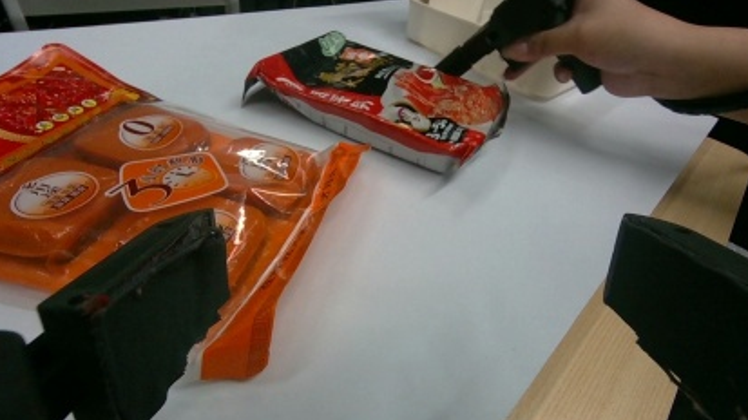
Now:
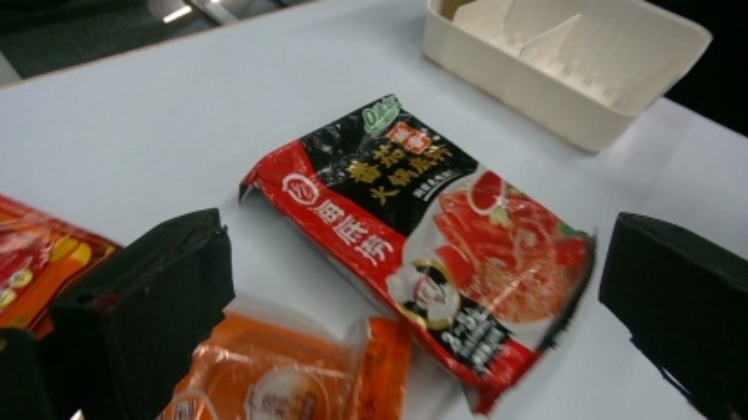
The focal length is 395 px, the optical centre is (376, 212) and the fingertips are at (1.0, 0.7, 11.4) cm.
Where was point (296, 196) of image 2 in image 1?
[290, 87]
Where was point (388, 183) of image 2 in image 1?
[353, 77]
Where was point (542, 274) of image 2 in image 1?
[478, 102]
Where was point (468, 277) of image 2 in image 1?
[430, 109]
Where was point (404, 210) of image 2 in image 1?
[372, 85]
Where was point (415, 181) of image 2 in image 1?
[373, 72]
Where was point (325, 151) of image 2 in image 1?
[299, 64]
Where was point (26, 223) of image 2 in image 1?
[98, 77]
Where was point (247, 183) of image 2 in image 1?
[251, 77]
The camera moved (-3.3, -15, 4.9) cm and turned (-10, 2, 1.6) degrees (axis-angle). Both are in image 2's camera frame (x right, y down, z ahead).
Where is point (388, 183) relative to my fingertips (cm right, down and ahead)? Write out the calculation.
In image 1: (353, 77)
Lens distortion: small
With the camera's turn undone = (353, 77) rotated by (10, -2, -1.6) degrees = (332, -5)
Parallax in y = -5 - 183 = -188 px
Pixels from centre = -5 - 212 = -217 px
Depth = (focal length * move down - pixels from centre * move ahead) / parallax = (395 * (-15) - (-217) * 4.9) / (-188) = (-5925 - (-1063.3)) / (-188) = -4861.7 / (-188) = 25.9 cm
Right of the camera = (x - centre x) * depth / focal length = (388 - 376) * 25.9 / 395 = 0.8 cm
Down from the camera = (y - centre y) * depth / focal length = (183 - 212) * 25.9 / 395 = -1.9 cm
From the fingertips = (right, down, depth) - fingertips = (0.8, -1.9, 25.9) - (1.0, 0.7, 11.4) = (-0.2, -2.6, 14.5) cm
Between the fingers? no
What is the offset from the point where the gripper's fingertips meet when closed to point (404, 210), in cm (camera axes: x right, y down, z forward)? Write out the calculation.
In image 1: (372, 85)
Lens distortion: small
With the camera's turn undone = (372, 85) rotated by (10, -2, -1.6) degrees = (352, 4)
Parallax in y = 4 - 210 = -206 px
Pixels from centre = 4 - 212 = -208 px
Depth = (focal length * move down - pixels from centre * move ahead) / parallax = (395 * (-15) - (-208) * 4.9) / (-206) = (-5925 - (-1019.2)) / (-206) = -4905.8 / (-206) = 23.8 cm
Right of the camera = (x - centre x) * depth / focal length = (404 - 376) * 23.8 / 395 = 1.7 cm
Down from the camera = (y - centre y) * depth / focal length = (210 - 212) * 23.8 / 395 = -0.1 cm
From the fingertips = (right, down, depth) - fingertips = (1.7, -0.1, 23.8) - (1.0, 0.7, 11.4) = (0.7, -0.8, 12.4) cm
Between the fingers? no
